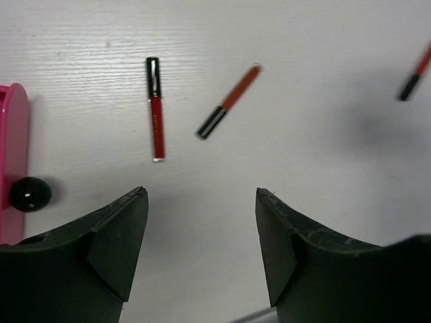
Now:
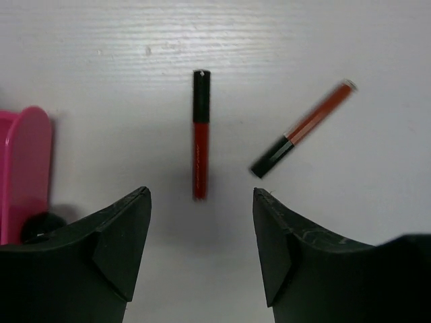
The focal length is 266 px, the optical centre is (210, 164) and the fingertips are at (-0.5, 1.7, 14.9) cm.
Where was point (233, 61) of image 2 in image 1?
[174, 52]
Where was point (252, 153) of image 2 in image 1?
[195, 121]
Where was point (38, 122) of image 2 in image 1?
[20, 99]
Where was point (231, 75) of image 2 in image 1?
[174, 62]
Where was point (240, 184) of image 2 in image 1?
[189, 146]
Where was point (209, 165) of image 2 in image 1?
[164, 132]
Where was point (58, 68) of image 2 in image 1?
[32, 58]
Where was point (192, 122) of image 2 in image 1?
[148, 98]
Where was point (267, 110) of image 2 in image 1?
[203, 87]
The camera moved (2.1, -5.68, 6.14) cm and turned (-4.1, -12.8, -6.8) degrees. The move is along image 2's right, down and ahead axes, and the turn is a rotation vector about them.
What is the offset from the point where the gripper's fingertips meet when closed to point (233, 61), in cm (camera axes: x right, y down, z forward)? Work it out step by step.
Same point in image 1: (174, 52)
Lens distortion: small
Corrected for the turn = (174, 52) rotated by (4.1, 12.8, 6.8) degrees = (249, 29)
Shift in y = 29 − 61 = -32 px
Pixels from centre = 29 − 164 = -135 px
Depth = (focal length × move down − pixels from centre × move ahead) / shift = (266 × (-5.68) − (-135) × 6.14) / (-32) = (-1510.88 − (-828.9)) / (-32) = -681.98 / (-32) = 21.3 cm
Right of the camera = (x − centre x) × depth / focal length = (233 − 210) × 21.3 / 266 = 1.8 cm
Down from the camera = (y − centre y) × depth / focal length = (61 − 164) × 21.3 / 266 = -8.2 cm
Offset = (right, down, depth) − fingertips = (1.8, -8.2, 21.3) − (-0.5, 1.7, 14.9) = (2.3, -9.9, 6.4) cm
If I closed now, would that point be between the fingertips? no
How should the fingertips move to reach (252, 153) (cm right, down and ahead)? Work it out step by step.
Same point in image 1: (195, 121)
Lens distortion: small
Corrected for the turn = (195, 121) rotated by (4.1, 12.8, 6.8) degrees = (262, 102)
Shift in y = 102 − 153 = -51 px
Pixels from centre = 102 − 164 = -62 px
Depth = (focal length × move down − pixels from centre × move ahead) / shift = (266 × (-5.68) − (-62) × 6.14) / (-51) = (-1510.88 − (-380.68)) / (-51) = -1130.2 / (-51) = 22.2 cm
Right of the camera = (x − centre x) × depth / focal length = (252 − 210) × 22.2 / 266 = 3.5 cm
Down from the camera = (y − centre y) × depth / focal length = (153 − 164) × 22.2 / 266 = -0.9 cm
Offset = (right, down, depth) − fingertips = (3.5, -0.9, 22.2) − (-0.5, 1.7, 14.9) = (4.0, -2.6, 7.3) cm
If I closed now, would that point be between the fingertips? no
